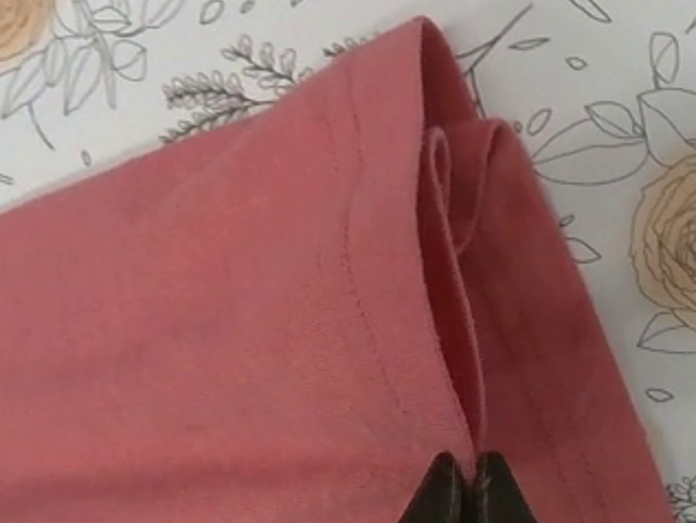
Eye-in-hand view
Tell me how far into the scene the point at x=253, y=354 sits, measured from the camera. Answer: 7.6 in
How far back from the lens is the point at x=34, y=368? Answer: 8.8 in
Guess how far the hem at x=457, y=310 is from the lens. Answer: 6.7 in
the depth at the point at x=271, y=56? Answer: 8.0 in
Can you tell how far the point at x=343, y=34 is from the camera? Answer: 7.7 in
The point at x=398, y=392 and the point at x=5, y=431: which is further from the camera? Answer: the point at x=5, y=431
